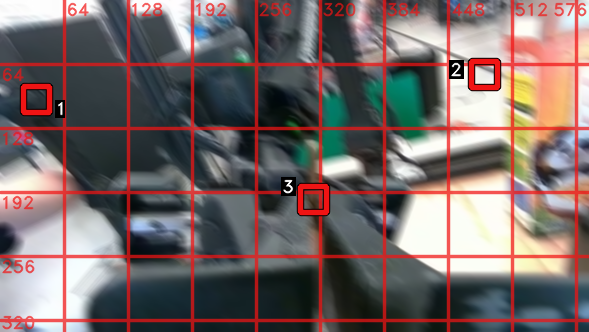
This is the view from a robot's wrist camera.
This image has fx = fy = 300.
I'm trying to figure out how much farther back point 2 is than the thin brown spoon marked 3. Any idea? 2.7m
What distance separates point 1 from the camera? 0.5m
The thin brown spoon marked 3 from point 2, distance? 3.4m
